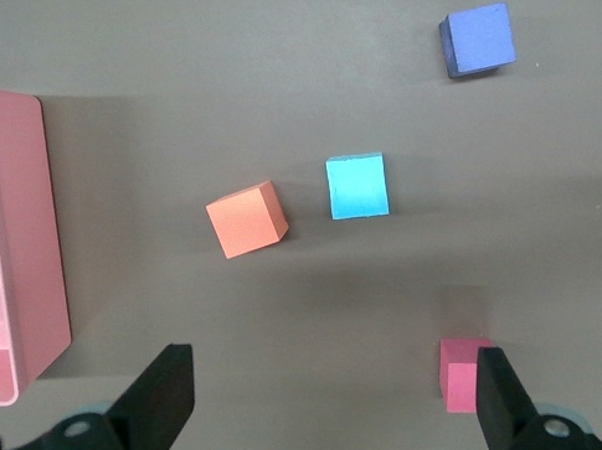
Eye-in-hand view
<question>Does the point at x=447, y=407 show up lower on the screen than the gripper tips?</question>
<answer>Yes</answer>
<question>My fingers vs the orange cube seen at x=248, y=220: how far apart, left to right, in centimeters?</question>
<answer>Left by 11.2 cm</answer>
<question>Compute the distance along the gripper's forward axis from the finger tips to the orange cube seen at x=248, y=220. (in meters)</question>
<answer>0.329 m</answer>
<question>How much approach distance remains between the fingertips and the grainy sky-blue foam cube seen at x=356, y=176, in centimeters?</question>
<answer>32.9 cm</answer>
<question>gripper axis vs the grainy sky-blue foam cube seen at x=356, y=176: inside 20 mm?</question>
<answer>No</answer>
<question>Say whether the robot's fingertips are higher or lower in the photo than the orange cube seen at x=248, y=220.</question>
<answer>Lower</answer>
